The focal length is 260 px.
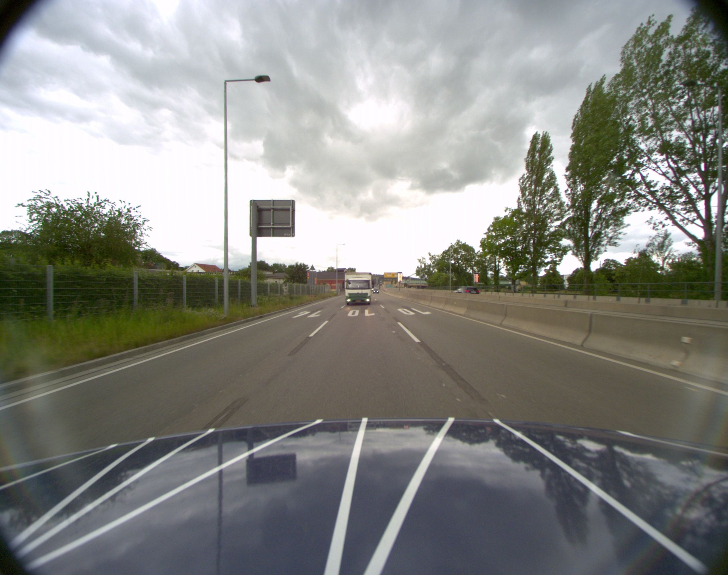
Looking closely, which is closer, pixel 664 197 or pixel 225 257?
pixel 225 257

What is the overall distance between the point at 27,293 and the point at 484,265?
50399 mm

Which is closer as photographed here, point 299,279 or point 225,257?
point 225,257

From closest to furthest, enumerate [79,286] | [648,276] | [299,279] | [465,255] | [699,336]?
[699,336] → [79,286] → [648,276] → [299,279] → [465,255]

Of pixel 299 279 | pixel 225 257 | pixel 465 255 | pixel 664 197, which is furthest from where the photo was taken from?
pixel 465 255

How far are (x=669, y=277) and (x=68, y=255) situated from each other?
177 ft

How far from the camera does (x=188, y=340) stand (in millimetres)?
8189

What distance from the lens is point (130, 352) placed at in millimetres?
6380

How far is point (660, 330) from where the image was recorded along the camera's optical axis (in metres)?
4.57

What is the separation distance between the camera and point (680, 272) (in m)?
22.2

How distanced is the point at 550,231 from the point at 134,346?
3717 cm

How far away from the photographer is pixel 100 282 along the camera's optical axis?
9.32 metres

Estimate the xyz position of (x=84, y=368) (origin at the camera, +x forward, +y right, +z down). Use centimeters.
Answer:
(534, -587, 164)

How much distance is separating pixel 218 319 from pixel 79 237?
26.0m

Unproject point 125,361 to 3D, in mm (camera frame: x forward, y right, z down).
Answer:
(6029, -5664, 1676)

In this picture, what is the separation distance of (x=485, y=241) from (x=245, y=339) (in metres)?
36.7

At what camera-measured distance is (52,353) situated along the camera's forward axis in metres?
5.55

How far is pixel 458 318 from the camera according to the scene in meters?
12.5

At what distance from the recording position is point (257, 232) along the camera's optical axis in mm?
16935

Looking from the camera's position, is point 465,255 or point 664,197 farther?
point 465,255

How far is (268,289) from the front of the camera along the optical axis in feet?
71.6

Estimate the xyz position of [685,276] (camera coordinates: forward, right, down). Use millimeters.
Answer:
(21397, 26775, -1182)

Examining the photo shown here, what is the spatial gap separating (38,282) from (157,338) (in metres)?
4.19
